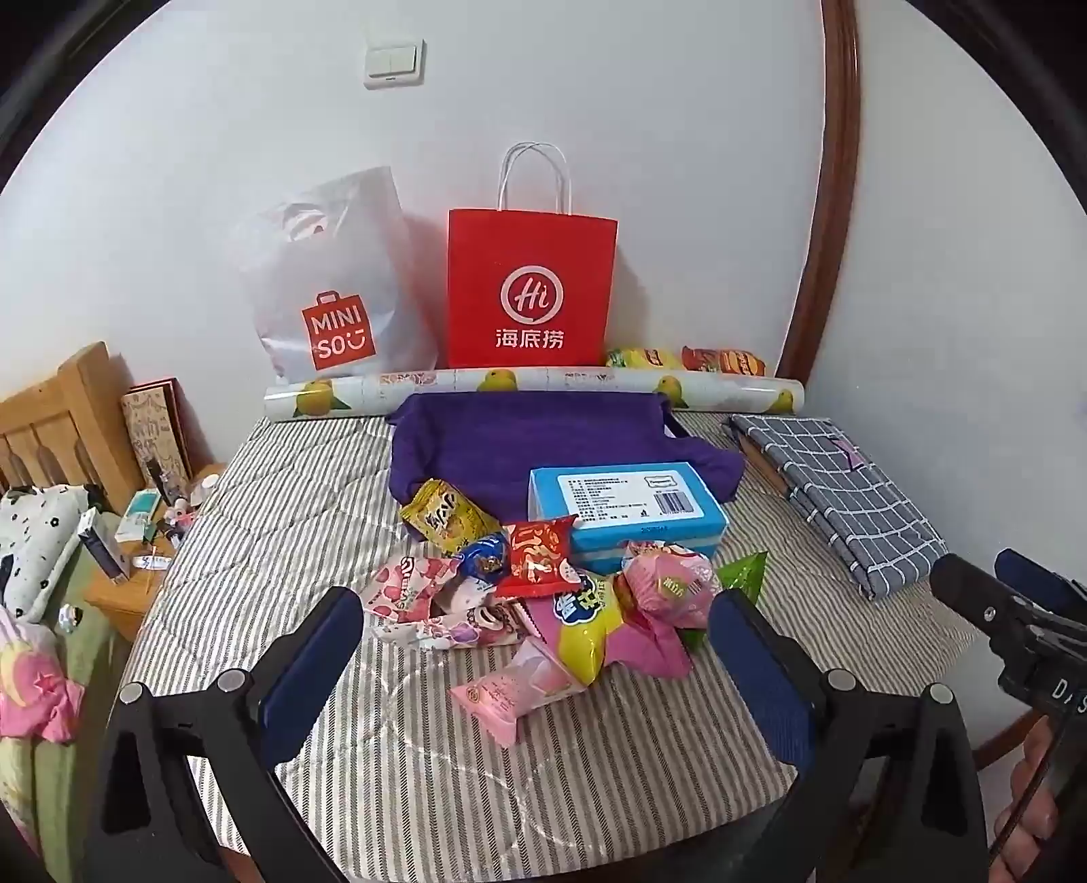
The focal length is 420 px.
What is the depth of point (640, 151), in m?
0.500
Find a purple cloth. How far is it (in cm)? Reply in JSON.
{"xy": [481, 443], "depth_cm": 49.4}
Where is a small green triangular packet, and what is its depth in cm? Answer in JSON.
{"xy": [741, 574], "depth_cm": 27.2}
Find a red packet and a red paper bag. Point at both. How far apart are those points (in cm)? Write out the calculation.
Red packet: at (541, 568), depth ≈ 25.9 cm
Red paper bag: at (530, 277), depth ≈ 51.4 cm
Difference across the image ≈ 32.0 cm
Depth difference = 51.4 − 25.9 = 25.5 cm
Total distance = √(difference across the image² + depth difference²) = √(32.0² + 25.5²) = 40.9 cm
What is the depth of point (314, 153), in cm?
42.0
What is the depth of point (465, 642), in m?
0.250
